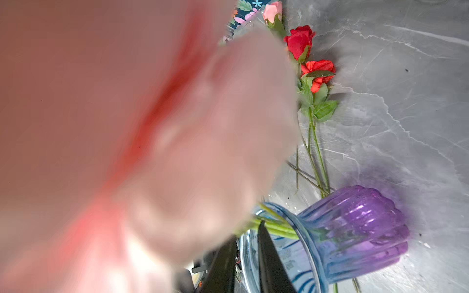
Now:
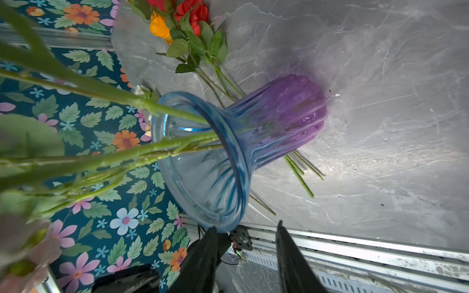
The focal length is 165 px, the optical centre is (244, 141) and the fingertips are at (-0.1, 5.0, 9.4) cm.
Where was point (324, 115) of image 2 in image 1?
[402, 253]
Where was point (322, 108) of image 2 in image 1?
[402, 244]
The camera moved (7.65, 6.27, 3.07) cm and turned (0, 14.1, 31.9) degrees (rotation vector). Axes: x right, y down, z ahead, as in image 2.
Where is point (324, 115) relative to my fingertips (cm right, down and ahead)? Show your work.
Same point in image 1: (402, 253)
Lens distortion: small, but non-square pixels can throw off triangulation
Estimated depth ≈ 25.0 cm
Right of the camera ≈ 12.1 cm
Down from the camera ≈ -3.7 cm
From the fingertips = (right, down, depth) − fingertips = (12.1, -3.7, 25.0) − (-0.1, 5.0, 9.4) = (12.2, -8.7, 15.6) cm
Would closing now pinch that exact spot? no
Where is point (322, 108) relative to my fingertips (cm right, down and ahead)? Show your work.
Same point in image 1: (402, 244)
Lens distortion: small, but non-square pixels can throw off triangulation
Estimated depth ≈ 24.6 cm
Right of the camera ≈ 11.6 cm
Down from the camera ≈ -4.6 cm
From the fingertips = (right, down, depth) − fingertips = (11.6, -4.6, 24.6) − (-0.1, 5.0, 9.4) = (11.7, -9.6, 15.2) cm
Would closing now pinch that exact spot? no
